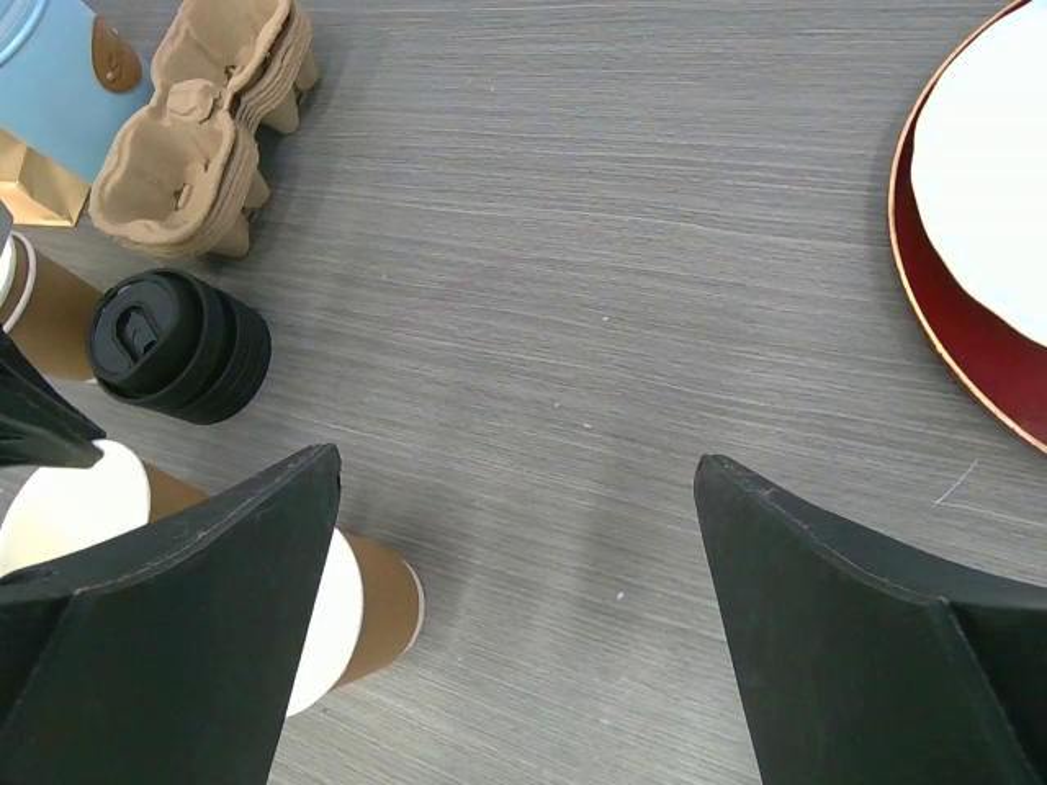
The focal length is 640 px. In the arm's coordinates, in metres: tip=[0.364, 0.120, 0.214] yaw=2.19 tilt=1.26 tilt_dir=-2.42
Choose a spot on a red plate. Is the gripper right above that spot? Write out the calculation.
Red plate: pixel (998, 363)
Going straight down, the gripper lands at: (631, 560)
Gap right in the image ≈ 0.173 m
Gap up in the image ≈ 0.078 m
Image right, in the arm's axes = (cos(yaw), sin(yaw)) = (cos(2.19), sin(2.19)) = (-0.580, 0.814)
Image up, in the arm's axes = (-sin(yaw), cos(yaw)) = (-0.814, -0.580)
Move = gap right * image right + gap up * image up = 0.173 * (-0.580, 0.814) + 0.078 * (-0.814, -0.580) = (-0.164, 0.096) m
Target = tip + move = (0.364, 0.120) + (-0.164, 0.096) = (0.200, 0.216) m
Distance to move = sqrt((-0.164)^2 + 0.096^2) = 0.190 m
Lined up (within 0.02 m)? 0.190 >= 0.02, so no
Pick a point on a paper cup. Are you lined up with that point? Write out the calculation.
Paper cup: pixel (67, 511)
Going straight down, the gripper lands at: (631, 560)
Gap right in the image ≈ -0.270 m
Gap up in the image ≈ 0.021 m
Image right, in the arm's axes = (cos(yaw), sin(yaw)) = (cos(2.19), sin(2.19)) = (-0.580, 0.814)
Image up, in the arm's axes = (-sin(yaw), cos(yaw)) = (-0.814, -0.580)
Move = gap right * image right + gap up * image up = -0.270 * (-0.580, 0.814) + 0.021 * (-0.814, -0.580) = (0.140, -0.232) m
Target = tip + move = (0.364, 0.120) + (0.140, -0.232) = (0.504, -0.112) m
Distance to move = sqrt(0.140^2 + (-0.232)^2) = 0.271 m
Lined up (within 0.02 m)? 0.271 >= 0.02, so no
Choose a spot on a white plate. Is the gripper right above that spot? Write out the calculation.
White plate: pixel (979, 146)
Going straight down, the gripper lands at: (631, 560)
Gap right in the image ≈ 0.183 m
Gap up in the image ≈ 0.183 m
Image right, in the arm's axes = (cos(yaw), sin(yaw)) = (cos(2.19), sin(2.19)) = (-0.580, 0.814)
Image up, in the arm's axes = (-sin(yaw), cos(yaw)) = (-0.814, -0.580)
Move = gap right * image right + gap up * image up = 0.183 * (-0.580, 0.814) + 0.183 * (-0.814, -0.580) = (-0.255, 0.043) m
Target = tip + move = (0.364, 0.120) + (-0.255, 0.043) = (0.109, 0.163) m
Distance to move = sqrt((-0.255)^2 + 0.043^2) = 0.259 m
Lined up (within 0.02 m)? 0.259 >= 0.02, so no
